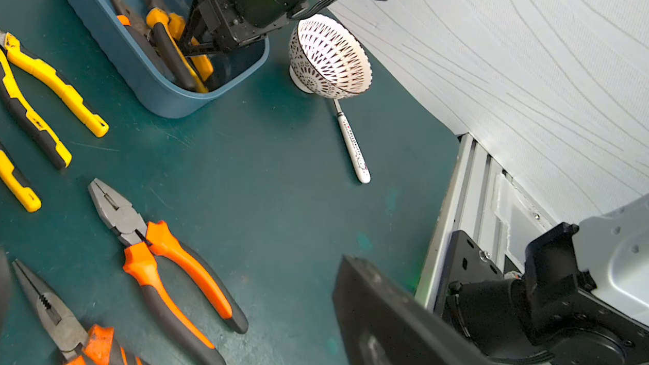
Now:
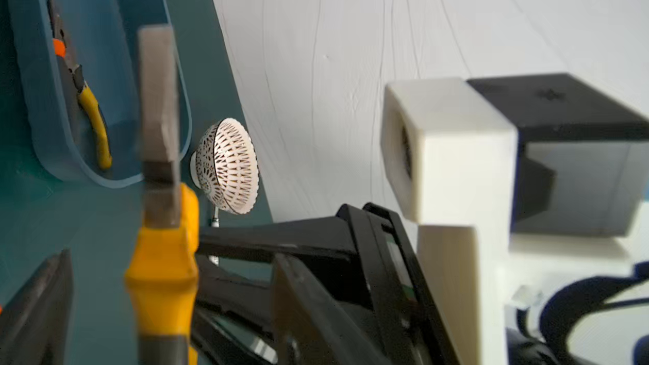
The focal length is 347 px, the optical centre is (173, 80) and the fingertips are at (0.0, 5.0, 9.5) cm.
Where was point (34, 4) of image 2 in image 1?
[94, 2]
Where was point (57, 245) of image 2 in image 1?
[192, 170]
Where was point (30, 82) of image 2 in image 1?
[116, 57]
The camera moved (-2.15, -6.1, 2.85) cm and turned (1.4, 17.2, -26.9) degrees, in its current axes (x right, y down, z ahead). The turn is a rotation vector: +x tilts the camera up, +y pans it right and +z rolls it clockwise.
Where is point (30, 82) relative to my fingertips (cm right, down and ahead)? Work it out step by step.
Same point in image 1: (116, 57)
Lens distortion: small
Without the rotation = (116, 57) rotated by (-1.4, -17.2, 26.9) degrees = (21, 12)
Disparity in y = 12 - 82 = -70 px
Pixels from centre = 12 - 80 = -68 px
Depth = (focal length · move down - pixels from centre · move ahead) / disparity = (347 · (-6.1) - (-68) · 2.85) / (-70) = (-2116.7 - (-193.8)) / (-70) = -1922.9 / (-70) = 27.5 cm
Right of the camera = (x - centre x) · depth / focal length = (30 - 173) · 27.5 / 347 = -11.3 cm
Down from the camera = (y - centre y) · depth / focal length = (82 - 80) · 27.5 / 347 = 0.2 cm
From the fingertips = (right, down, depth) - fingertips = (-11.3, 0.2, 27.5) - (0.0, 5.0, 9.5) = (-11.3, -4.8, 18.0) cm
If I closed now, would that point be between the fingertips? no
